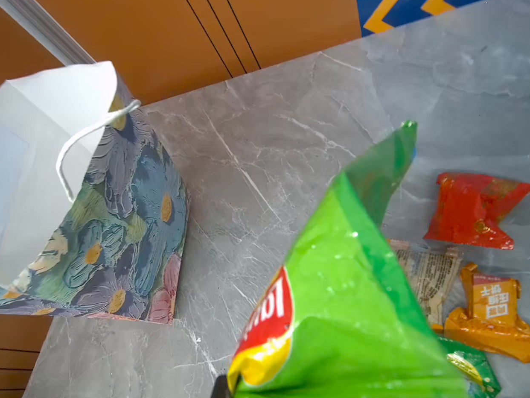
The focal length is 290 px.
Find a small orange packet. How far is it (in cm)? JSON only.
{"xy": [487, 326], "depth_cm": 26.3}
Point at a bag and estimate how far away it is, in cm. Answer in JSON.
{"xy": [84, 250], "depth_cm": 26.0}
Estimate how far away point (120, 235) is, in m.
0.302
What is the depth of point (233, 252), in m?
0.456
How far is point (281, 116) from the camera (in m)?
0.518
